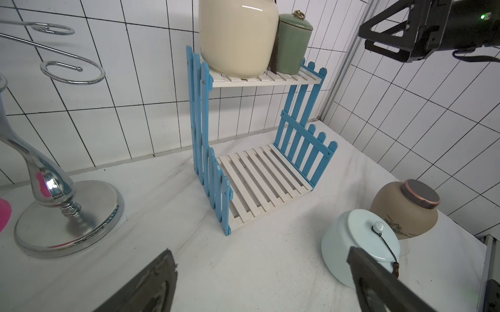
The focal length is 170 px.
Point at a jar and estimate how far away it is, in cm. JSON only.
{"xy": [238, 24], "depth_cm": 24.1}
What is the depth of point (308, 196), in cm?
51.5
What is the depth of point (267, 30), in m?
0.259
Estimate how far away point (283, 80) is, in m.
0.351
